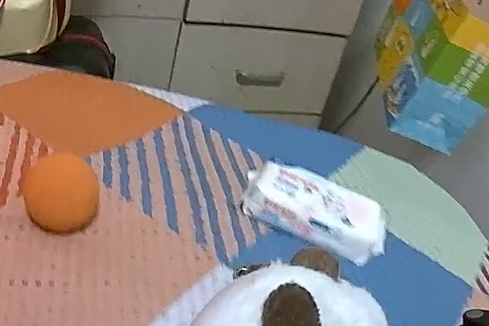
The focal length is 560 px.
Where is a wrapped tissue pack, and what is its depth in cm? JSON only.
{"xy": [317, 211], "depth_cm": 32.2}
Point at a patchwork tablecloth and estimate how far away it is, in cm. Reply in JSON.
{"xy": [87, 302], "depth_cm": 25.2}
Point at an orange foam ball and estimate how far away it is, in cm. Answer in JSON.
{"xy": [61, 193], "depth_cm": 26.6}
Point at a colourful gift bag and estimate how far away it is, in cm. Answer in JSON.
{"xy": [456, 83], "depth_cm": 65.7}
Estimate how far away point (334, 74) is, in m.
1.120
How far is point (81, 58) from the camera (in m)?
0.711
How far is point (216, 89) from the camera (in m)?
1.046
